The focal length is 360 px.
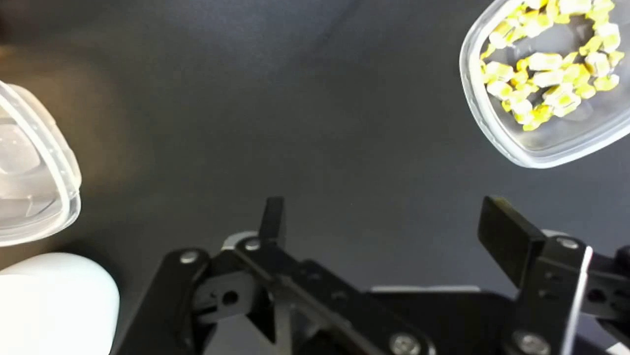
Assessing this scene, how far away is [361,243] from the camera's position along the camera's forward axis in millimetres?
449

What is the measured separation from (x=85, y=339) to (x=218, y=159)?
24.9cm

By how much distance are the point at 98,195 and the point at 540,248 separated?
448mm

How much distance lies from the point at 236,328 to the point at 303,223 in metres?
0.201

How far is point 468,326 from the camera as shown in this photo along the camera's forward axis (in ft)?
0.276

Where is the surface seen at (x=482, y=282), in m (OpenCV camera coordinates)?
(0.219, 0.138, 0.477)

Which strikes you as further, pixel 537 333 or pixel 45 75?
pixel 45 75

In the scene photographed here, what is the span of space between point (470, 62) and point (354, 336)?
1.021 ft

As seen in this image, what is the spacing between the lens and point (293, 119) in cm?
38.1

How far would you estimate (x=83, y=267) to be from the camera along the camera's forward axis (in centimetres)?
44.2

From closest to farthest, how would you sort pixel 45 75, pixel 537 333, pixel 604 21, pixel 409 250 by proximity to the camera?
pixel 537 333 → pixel 604 21 → pixel 45 75 → pixel 409 250

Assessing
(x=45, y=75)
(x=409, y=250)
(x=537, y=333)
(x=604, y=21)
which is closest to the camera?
(x=537, y=333)

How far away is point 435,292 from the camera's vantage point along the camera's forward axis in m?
0.097

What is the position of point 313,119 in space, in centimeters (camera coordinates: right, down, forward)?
(-0.3, -6.2, 38.1)

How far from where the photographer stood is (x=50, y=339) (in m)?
0.382

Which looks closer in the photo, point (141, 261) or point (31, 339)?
point (31, 339)

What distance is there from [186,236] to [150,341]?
1.282 ft

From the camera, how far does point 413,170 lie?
406 millimetres

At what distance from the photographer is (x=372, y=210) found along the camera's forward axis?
429 millimetres

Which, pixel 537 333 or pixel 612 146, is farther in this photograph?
pixel 612 146

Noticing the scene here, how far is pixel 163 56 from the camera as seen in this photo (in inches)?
13.93

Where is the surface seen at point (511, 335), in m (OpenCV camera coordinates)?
(0.039, 0.031, 0.072)

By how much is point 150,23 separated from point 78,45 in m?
0.077
